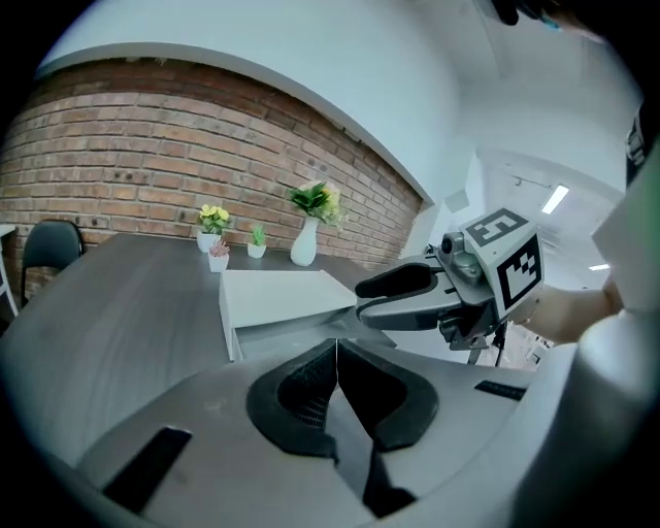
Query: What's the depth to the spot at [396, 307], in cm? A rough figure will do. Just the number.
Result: 14
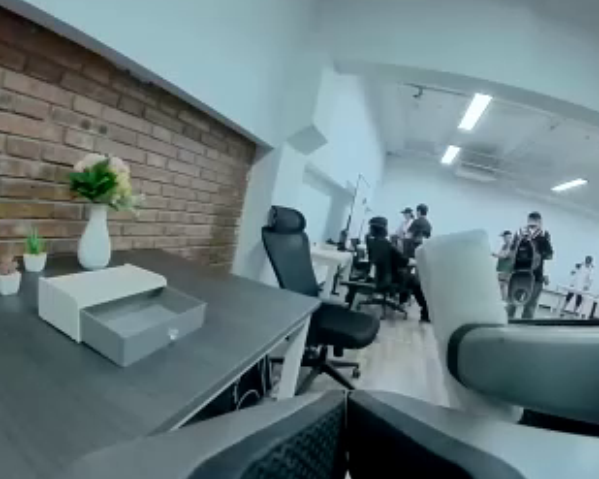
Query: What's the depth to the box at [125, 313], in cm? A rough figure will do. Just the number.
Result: 57
